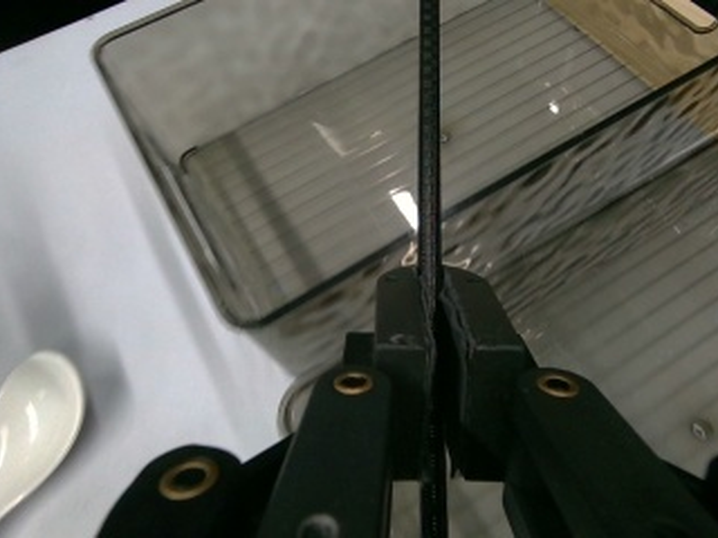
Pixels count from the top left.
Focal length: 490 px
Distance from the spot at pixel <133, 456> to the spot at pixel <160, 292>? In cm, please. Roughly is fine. roughly 8 cm
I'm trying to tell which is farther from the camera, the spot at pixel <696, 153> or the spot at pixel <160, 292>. I think the spot at pixel <160, 292>.
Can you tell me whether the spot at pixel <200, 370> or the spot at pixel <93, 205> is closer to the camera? The spot at pixel <200, 370> is in front.
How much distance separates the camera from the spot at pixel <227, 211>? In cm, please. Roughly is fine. 26 cm, roughly.
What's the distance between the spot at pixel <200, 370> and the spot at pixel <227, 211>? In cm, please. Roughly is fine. approx 8 cm
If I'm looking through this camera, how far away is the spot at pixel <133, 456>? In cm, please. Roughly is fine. The depth is 21 cm.
